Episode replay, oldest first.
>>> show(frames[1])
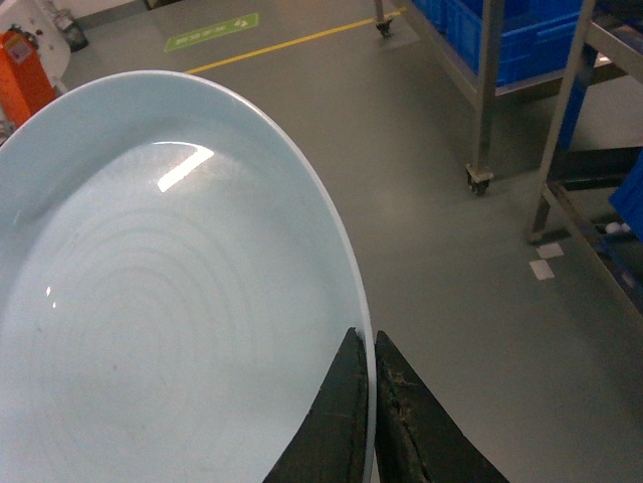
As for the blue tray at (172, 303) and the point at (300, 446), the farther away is the blue tray at (172, 303).
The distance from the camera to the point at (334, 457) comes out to 6.2 centimeters.
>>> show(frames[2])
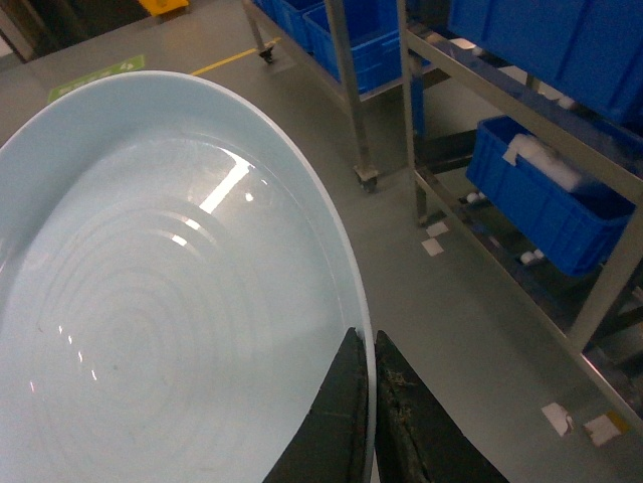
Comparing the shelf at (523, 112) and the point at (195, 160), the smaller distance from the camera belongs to the point at (195, 160).
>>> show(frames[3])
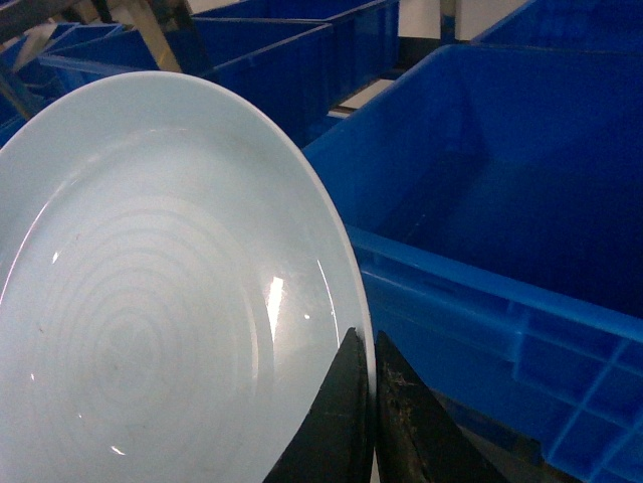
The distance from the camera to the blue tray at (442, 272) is 23.1 centimeters.
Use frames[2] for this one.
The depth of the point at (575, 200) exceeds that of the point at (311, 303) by 71.9 centimeters.
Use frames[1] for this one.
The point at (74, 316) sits 14.7 centimeters from the camera.
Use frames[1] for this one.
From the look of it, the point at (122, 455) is 12.8 centimeters from the camera.
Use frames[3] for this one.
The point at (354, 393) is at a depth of 7.5 centimeters.
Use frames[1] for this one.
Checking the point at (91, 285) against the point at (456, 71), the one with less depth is the point at (91, 285).
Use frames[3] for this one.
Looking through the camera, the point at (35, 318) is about 14.5 centimeters away.
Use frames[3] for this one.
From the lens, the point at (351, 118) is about 40.8 centimeters away.
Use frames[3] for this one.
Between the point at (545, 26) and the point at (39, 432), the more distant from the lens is the point at (545, 26).
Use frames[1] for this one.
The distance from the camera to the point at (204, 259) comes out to 12.9 centimeters.
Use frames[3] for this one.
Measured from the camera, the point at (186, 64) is 40.9 centimeters away.
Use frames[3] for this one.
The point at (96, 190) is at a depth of 14.5 centimeters.
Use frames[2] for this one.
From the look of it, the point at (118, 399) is 13.3 centimeters from the camera.
